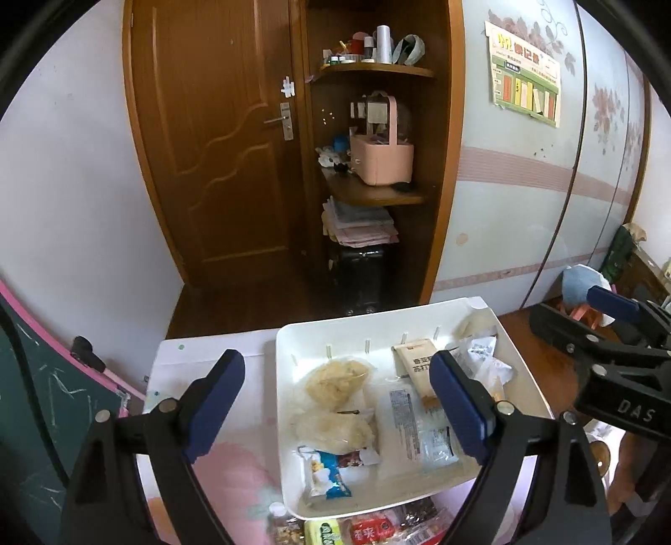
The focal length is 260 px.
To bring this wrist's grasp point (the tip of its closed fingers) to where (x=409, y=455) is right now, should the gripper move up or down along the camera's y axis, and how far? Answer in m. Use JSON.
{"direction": "down", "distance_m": 0.168}

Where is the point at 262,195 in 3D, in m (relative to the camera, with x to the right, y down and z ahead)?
(-0.364, -0.457, 1.240)

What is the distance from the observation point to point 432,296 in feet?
3.316

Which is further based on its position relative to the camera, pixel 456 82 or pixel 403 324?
pixel 456 82

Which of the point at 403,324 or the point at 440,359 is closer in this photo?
the point at 440,359

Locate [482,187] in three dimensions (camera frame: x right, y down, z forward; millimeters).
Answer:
(495, -322, 712)

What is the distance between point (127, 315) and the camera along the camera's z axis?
84.7 cm

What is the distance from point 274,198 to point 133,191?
2.462 feet

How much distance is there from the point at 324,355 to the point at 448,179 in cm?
61.3

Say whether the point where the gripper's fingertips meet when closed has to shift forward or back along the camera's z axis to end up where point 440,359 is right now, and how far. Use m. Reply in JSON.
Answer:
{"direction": "back", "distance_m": 0.032}

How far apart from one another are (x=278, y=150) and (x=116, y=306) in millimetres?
1020

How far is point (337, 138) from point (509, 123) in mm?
767

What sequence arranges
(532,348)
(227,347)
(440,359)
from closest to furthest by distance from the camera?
(440,359)
(227,347)
(532,348)

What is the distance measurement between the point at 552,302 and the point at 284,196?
1841mm

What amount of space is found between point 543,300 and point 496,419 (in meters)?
1.801

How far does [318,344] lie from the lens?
364 millimetres

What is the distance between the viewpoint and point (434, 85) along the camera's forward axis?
1.731 feet

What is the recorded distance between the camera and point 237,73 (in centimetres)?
81.2

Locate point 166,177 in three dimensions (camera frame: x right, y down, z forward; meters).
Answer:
(-0.866, -0.557, 1.050)

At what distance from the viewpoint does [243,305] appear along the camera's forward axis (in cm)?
139.5

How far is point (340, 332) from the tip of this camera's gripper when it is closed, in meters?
0.229

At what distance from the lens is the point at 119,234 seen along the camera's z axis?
0.825 metres

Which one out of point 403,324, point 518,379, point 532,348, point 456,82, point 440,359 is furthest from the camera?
point 532,348

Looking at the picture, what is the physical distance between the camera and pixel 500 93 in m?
0.490

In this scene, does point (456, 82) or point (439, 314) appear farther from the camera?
point (456, 82)

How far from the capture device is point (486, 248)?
2.934ft

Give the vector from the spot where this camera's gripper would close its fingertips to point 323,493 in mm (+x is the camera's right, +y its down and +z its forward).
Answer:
(-11, 203, 91)
